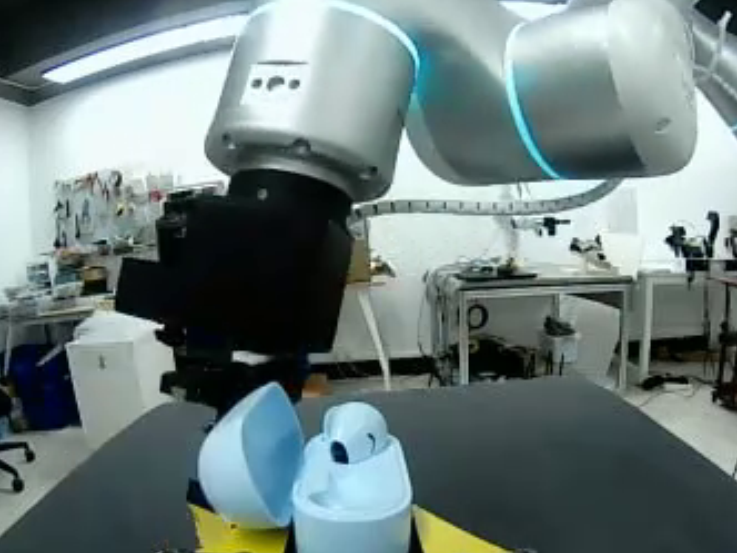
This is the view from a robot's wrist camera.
Hey, which is nearer the camera, the case at pixel x=349, y=496 or point x=471, y=338?
The case at pixel x=349, y=496
How far is point x=231, y=267 from me, looking through this camera?
Roughly 0.2 metres
Which is the more distant of point x=196, y=16 and point x=43, y=283?
Point x=43, y=283
Let me check the distance from point x=547, y=345 to the case at pixel x=349, y=496.
Roughly 3.0 metres
Depth reading at point x=547, y=345?
Roughly 2.9 metres
